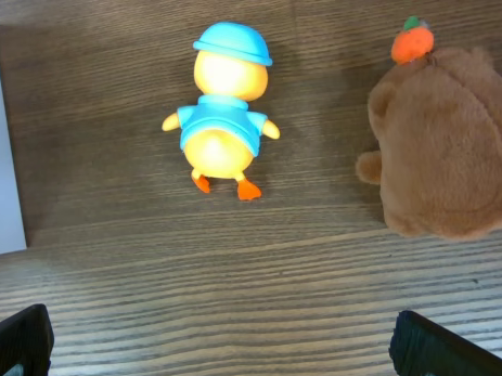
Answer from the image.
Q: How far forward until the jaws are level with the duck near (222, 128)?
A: ~14.3 centimetres
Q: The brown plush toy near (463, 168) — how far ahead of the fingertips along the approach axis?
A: ~9.1 centimetres
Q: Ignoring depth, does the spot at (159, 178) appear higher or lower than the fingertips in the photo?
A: Higher
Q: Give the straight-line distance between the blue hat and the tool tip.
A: ~18.5 centimetres
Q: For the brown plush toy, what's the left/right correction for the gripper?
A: Right by 11.6 centimetres
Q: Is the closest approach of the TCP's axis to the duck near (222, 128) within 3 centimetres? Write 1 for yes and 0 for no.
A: 1
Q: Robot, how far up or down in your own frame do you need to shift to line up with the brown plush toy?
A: Up by 1.1 centimetres
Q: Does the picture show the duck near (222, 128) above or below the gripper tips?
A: Above
